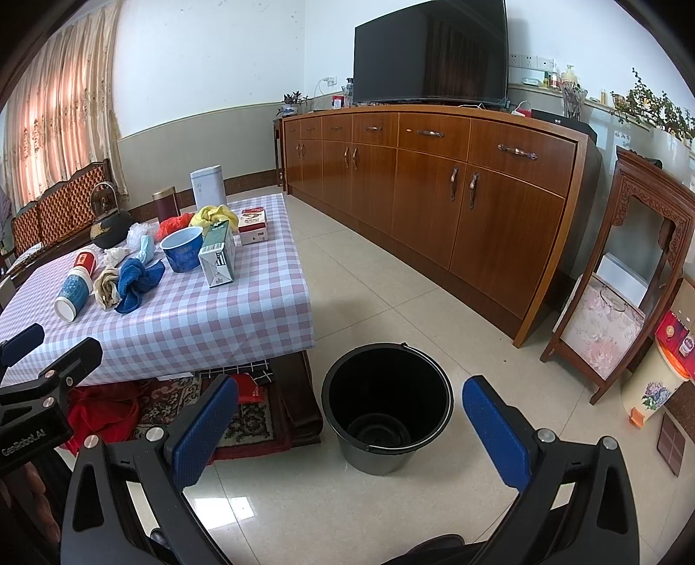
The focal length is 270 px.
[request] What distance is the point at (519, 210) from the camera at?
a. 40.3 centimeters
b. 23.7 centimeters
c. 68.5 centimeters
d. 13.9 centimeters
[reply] c
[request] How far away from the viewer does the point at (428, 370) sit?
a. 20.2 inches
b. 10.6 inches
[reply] a
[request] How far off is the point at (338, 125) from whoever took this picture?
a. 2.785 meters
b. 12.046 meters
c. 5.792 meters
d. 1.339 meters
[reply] d
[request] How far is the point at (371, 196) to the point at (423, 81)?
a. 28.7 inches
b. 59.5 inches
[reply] a
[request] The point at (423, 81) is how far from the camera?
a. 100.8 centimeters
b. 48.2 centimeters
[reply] a
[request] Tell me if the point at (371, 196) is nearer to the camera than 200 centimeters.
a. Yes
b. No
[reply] a
